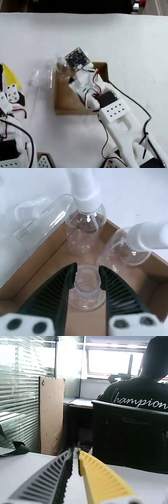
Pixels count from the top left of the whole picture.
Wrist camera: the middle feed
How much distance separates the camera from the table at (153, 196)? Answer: 293mm
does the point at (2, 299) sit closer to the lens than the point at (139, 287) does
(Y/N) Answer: Y
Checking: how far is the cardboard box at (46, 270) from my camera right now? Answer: 234mm
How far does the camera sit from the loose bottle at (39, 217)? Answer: 264mm
